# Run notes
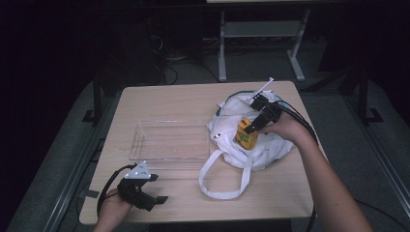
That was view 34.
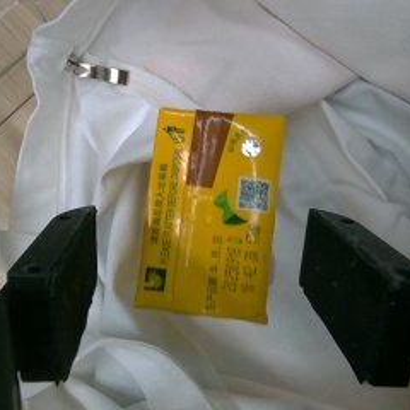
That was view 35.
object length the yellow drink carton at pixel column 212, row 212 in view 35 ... 6.0 centimetres
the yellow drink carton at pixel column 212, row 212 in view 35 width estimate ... 3.8 centimetres
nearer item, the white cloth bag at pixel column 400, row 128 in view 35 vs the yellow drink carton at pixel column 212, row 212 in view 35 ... The yellow drink carton
